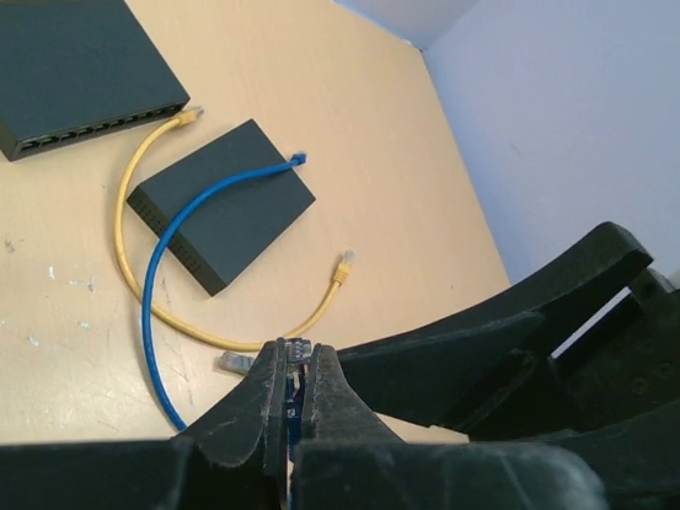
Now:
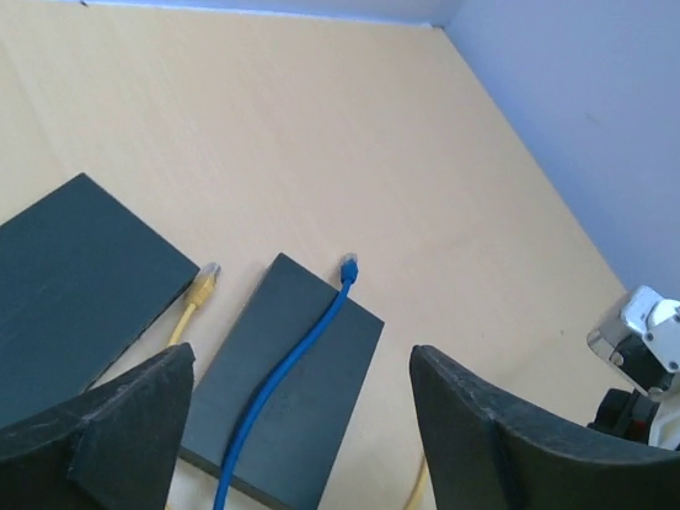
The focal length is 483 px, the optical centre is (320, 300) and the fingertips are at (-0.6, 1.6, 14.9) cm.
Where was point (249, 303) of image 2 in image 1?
[220, 137]
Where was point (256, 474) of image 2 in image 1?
[194, 238]
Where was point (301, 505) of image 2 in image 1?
[221, 274]
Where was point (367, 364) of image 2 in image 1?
[295, 216]
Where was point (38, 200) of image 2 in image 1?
out of view
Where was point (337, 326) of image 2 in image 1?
[281, 182]
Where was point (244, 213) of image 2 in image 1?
[230, 89]
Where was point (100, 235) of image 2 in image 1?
[123, 40]
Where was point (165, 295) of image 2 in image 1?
[160, 100]
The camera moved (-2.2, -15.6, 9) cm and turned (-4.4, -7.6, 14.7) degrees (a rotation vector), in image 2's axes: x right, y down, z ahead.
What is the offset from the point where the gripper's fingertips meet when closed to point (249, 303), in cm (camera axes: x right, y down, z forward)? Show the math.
Same point in image 1: (220, 137)
Lens distortion: small
With the camera's turn undone = (220, 137) rotated by (4.4, 7.6, -14.7) degrees = (240, 122)
Disparity in y = 122 - 303 = -181 px
Pixels from centre = 122 - 300 = -178 px
Depth = (focal length * move down - pixels from centre * move ahead) / disparity = (483 * (-15.6) - (-178) * 9) / (-181) = (-7534.8 - (-1602)) / (-181) = -5932.8 / (-181) = 32.8 cm
Right of the camera = (x - centre x) * depth / focal length = (249 - 320) * 32.8 / 483 = -4.8 cm
Down from the camera = (y - centre y) * depth / focal length = (303 - 300) * 32.8 / 483 = 0.2 cm
Offset = (right, down, depth) - fingertips = (-4.8, 0.2, 32.8) - (-0.6, 1.6, 14.9) = (-4.2, -1.4, 17.9) cm
Between the fingers? no
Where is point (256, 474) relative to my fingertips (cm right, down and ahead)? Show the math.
Same point in image 1: (194, 238)
Lens distortion: small
With the camera's turn undone = (194, 238) rotated by (4.4, 7.6, -14.7) degrees = (243, 228)
Disparity in y = 228 - 474 = -246 px
Pixels from centre = 228 - 300 = -72 px
Depth = (focal length * move down - pixels from centre * move ahead) / disparity = (483 * (-15.6) - (-72) * 9) / (-246) = (-7534.8 - (-648)) / (-246) = -6886.8 / (-246) = 28.0 cm
Right of the camera = (x - centre x) * depth / focal length = (256 - 320) * 28.0 / 483 = -3.7 cm
Down from the camera = (y - centre y) * depth / focal length = (474 - 300) * 28.0 / 483 = 10.1 cm
Offset = (right, down, depth) - fingertips = (-3.7, 10.1, 28.0) - (-0.6, 1.6, 14.9) = (-3.1, 8.5, 13.1) cm
Between the fingers? no
